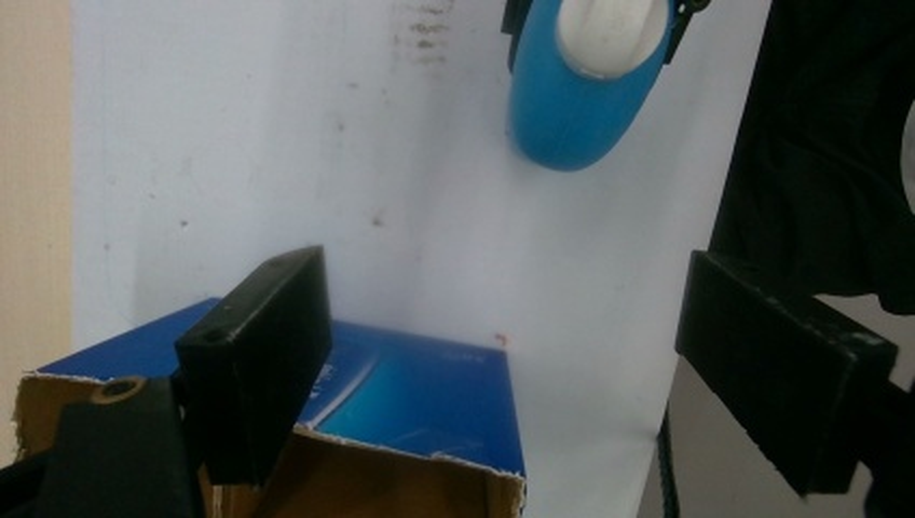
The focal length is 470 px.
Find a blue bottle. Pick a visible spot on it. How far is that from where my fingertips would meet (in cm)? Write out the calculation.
Where the fingertips would meet: at (498, 290), depth ≈ 11.4 cm
Blue bottle: at (592, 46), depth ≈ 14.9 cm
Ahead = object depth − fingertip depth = 14.9 − 11.4 = 3.5 cm
Right of the fingertips ≈ 3.3 cm
Down from the fingertips ≈ -7.6 cm
Total distance = √(ahead² + right² + down²) = √(3.5² + 3.3² + (-7.6)²) = 9.0 cm
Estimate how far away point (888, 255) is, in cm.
43.6
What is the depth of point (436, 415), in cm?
26.0
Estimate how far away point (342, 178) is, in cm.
36.1
